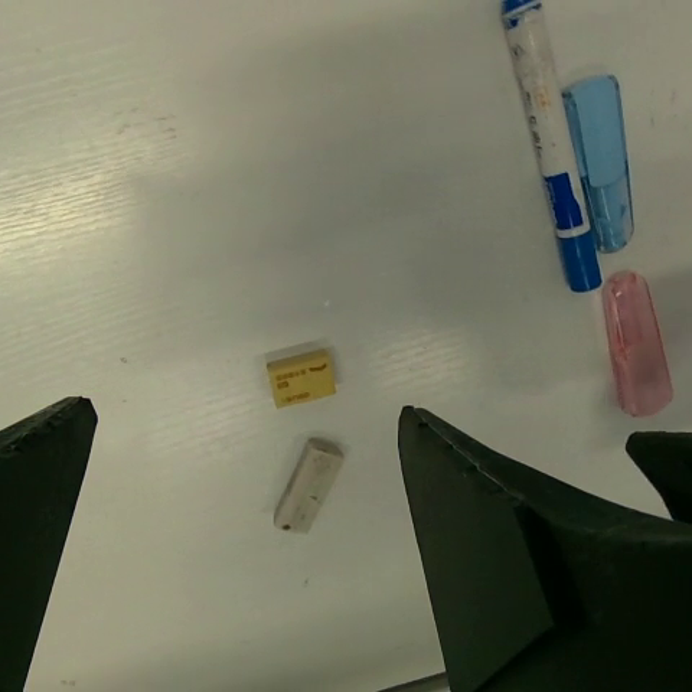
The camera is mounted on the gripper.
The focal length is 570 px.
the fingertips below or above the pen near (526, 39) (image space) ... Below.
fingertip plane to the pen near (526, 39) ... 18.2 cm.
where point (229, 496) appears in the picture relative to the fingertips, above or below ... Below.
